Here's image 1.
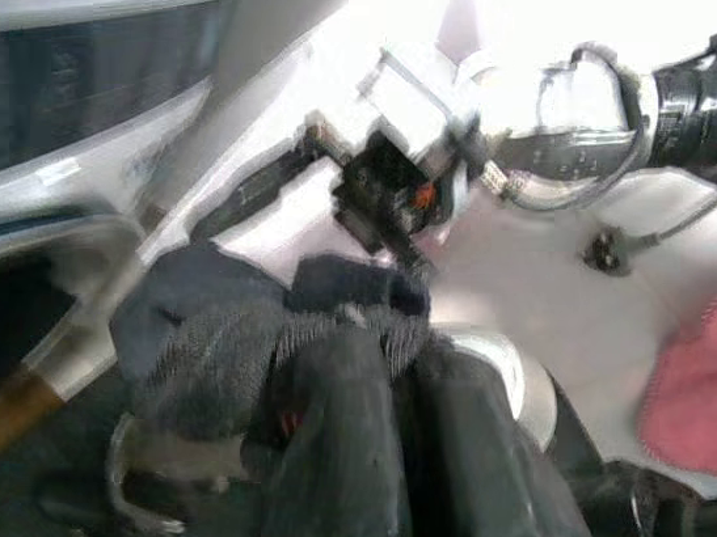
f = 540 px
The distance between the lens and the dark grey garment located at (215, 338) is 10.6 cm.
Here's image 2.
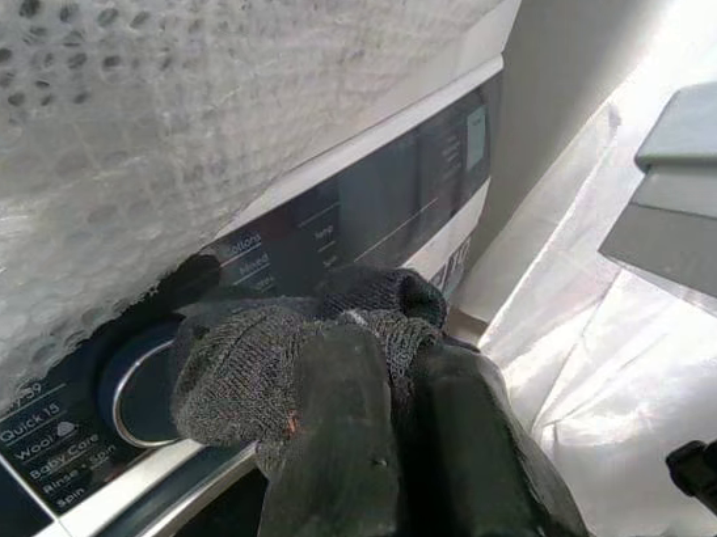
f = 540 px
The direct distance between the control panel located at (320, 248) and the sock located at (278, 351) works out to 16.8 cm.
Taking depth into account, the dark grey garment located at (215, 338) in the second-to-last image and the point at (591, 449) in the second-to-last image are 29.9 cm apart.
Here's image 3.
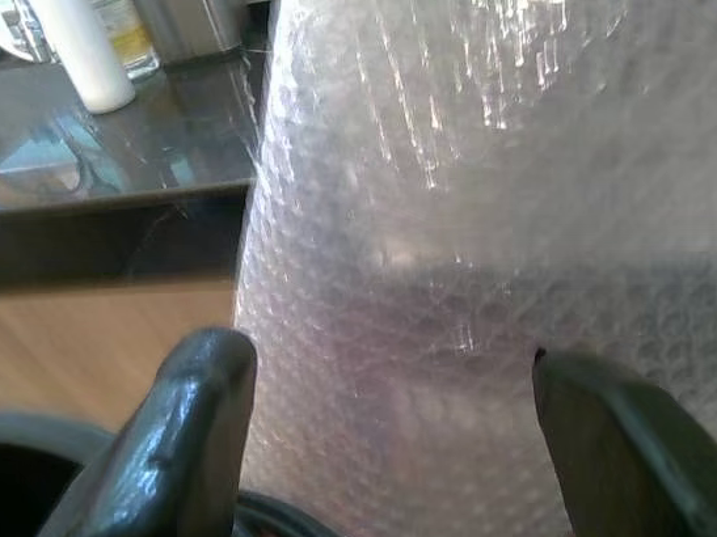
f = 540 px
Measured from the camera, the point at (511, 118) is 12.6 cm away.
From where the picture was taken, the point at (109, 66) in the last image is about 55.9 cm away.
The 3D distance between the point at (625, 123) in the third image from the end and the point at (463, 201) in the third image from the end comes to 9.2 cm.
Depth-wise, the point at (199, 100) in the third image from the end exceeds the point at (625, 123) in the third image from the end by 14.0 cm.
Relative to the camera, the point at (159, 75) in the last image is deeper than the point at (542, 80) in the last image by 48.1 cm.
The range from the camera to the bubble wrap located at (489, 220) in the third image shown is 13.7 cm.
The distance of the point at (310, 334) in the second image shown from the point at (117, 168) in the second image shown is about 5.7 cm.
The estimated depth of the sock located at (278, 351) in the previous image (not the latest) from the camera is 10.1 cm.
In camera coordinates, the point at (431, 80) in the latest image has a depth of 12.7 cm.
